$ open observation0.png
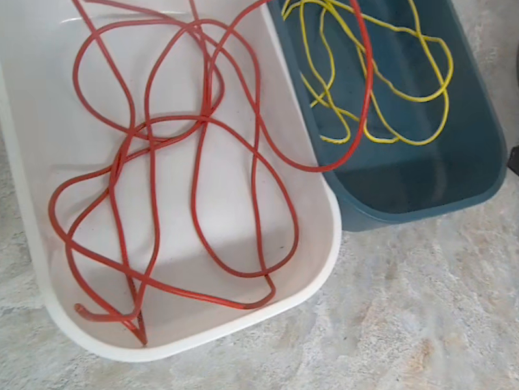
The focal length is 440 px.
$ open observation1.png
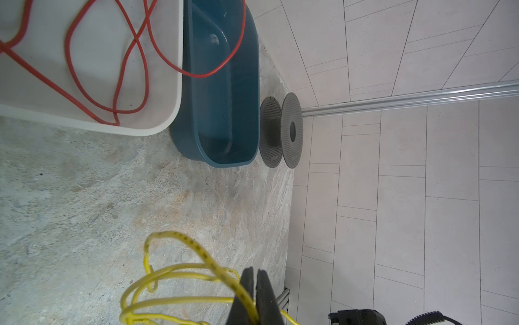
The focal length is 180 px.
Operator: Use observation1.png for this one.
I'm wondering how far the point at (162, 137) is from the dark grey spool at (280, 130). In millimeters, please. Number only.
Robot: 281
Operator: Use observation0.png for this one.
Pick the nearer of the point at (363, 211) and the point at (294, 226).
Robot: point at (363, 211)
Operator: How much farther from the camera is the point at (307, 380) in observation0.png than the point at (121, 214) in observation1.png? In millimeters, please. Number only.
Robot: 81
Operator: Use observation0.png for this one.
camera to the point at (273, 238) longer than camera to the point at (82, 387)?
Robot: yes
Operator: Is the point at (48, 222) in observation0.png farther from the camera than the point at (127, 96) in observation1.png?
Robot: yes
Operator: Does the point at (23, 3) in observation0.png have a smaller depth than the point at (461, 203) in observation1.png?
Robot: yes
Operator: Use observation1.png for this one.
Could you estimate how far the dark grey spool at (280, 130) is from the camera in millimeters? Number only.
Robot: 446
